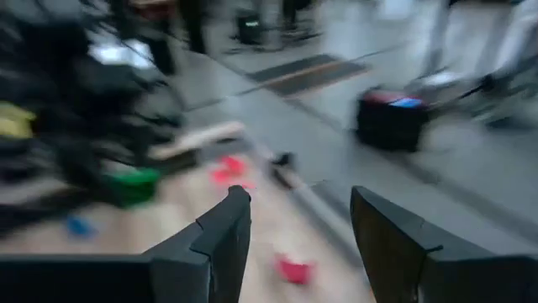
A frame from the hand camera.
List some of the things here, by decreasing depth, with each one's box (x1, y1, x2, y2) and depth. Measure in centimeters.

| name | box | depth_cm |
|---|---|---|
| black box | [235, 9, 262, 45] | 491.0 |
| red object | [364, 90, 406, 104] | 209.7 |
| black box | [356, 89, 429, 152] | 207.8 |
| blue object | [390, 98, 422, 108] | 200.0 |
| red object | [221, 157, 245, 176] | 67.7 |
| red object | [212, 170, 230, 184] | 67.6 |
| blue object | [66, 216, 96, 237] | 55.9 |
| red object | [277, 254, 314, 284] | 44.2 |
| green object | [110, 168, 161, 208] | 26.3 |

